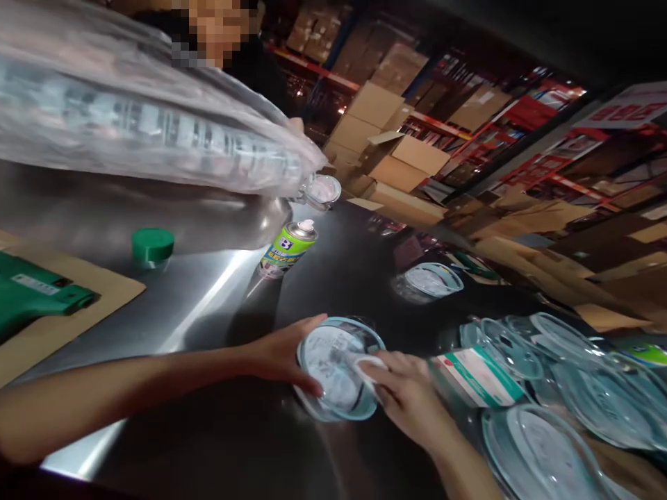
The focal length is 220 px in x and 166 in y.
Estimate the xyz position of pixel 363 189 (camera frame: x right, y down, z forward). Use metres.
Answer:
(0.272, -0.821, 2.334)

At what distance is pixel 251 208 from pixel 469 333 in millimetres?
741

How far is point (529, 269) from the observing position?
62.05 inches

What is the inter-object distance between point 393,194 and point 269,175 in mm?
1654

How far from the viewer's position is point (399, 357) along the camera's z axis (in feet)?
1.086

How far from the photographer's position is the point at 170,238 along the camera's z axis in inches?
13.25

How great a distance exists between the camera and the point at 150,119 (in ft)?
1.073

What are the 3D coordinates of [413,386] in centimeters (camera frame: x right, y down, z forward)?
(8.4, 20.2, 27.8)

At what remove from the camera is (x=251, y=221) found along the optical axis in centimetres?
68.9

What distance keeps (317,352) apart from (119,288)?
1.100 ft

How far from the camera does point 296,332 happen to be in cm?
31.2

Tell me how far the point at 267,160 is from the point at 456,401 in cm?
76.7

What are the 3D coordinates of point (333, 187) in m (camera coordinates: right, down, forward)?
(-0.010, -0.334, 0.895)

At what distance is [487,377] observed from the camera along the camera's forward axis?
18.54 inches

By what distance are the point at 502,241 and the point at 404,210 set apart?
0.674 metres

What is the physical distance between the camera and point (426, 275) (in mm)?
746

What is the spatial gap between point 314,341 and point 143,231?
384 mm

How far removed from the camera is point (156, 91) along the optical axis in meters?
0.335
